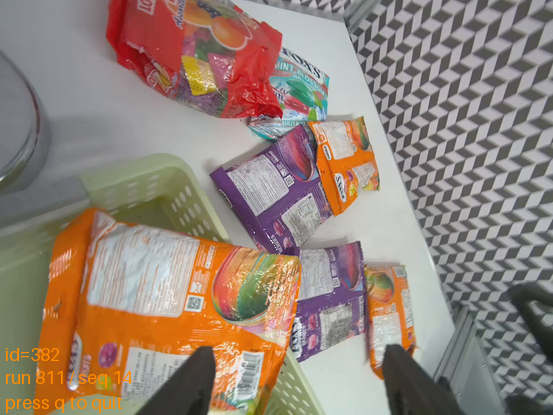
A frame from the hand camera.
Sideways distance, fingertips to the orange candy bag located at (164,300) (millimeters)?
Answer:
Left 92 millimetres
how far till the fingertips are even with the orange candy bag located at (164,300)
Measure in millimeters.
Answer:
71 millimetres
